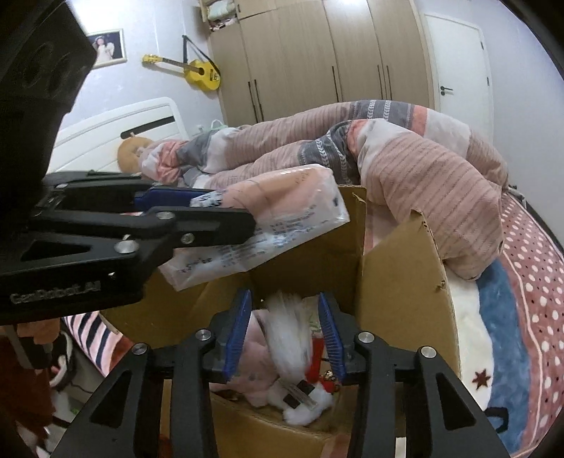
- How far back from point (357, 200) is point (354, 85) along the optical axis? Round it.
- Depth difference is 53 inches.
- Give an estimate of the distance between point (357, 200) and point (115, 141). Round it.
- It comes to 59 inches.
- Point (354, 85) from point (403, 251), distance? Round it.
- Just about 80 inches.
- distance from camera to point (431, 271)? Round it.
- Looks like 4 inches.
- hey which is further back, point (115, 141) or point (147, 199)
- It's point (115, 141).
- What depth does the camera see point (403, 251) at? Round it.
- About 5 inches from the camera.
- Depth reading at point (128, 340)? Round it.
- Point (128, 340) sits about 11 inches away.
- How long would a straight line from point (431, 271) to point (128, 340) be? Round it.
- 17 inches
